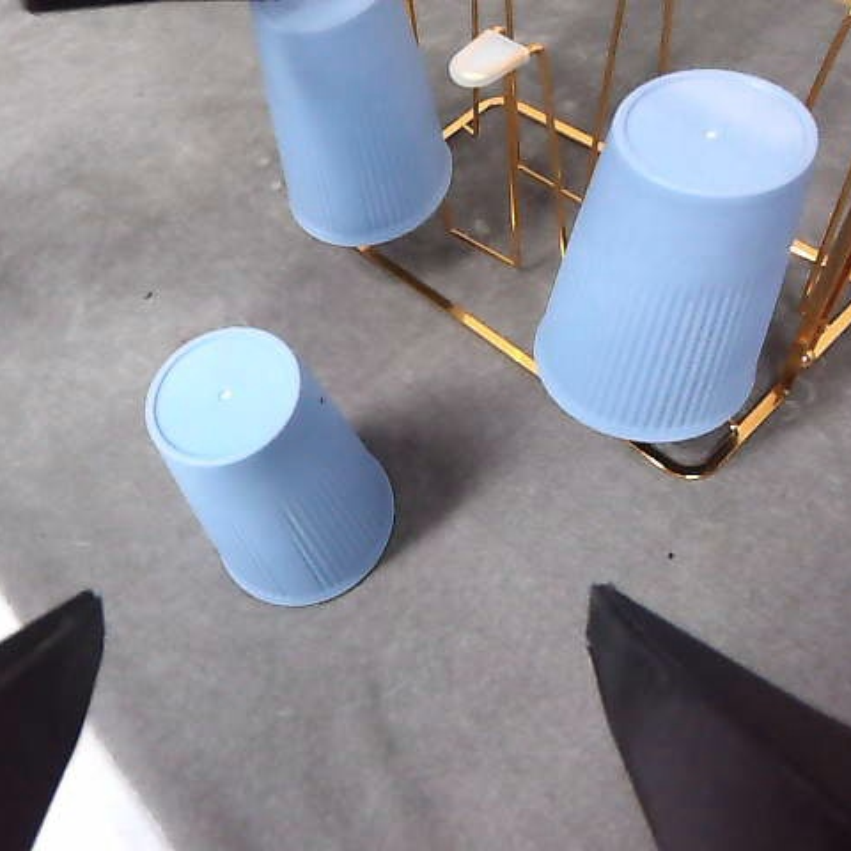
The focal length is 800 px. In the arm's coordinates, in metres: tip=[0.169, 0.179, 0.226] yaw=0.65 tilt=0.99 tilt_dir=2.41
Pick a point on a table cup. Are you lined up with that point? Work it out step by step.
Table cup: pixel (270, 468)
Spot straight below the gripper: (494, 818)
Gap right in the picture ~ -0.054 m
Gap up in the picture ~ 0.090 m
Picture right, in the arm's axes = (cos(yaw), sin(yaw)) = (cos(0.65), sin(0.65)) = (0.796, 0.605)
Picture up, in the arm's axes = (-sin(yaw), cos(yaw)) = (-0.605, 0.796)
Move = gap right * picture right + gap up * picture up = -0.054 * (0.796, 0.605) + 0.090 * (-0.605, 0.796) = (-0.097, 0.039) m
Target = tip + move = (0.169, 0.179) + (-0.097, 0.039) = (0.072, 0.218) m
Length of the move = sqrt((-0.097)**2 + 0.039**2) = 0.105 m
Lined up (within 0.02 m)? 0.105 >= 0.02, so no
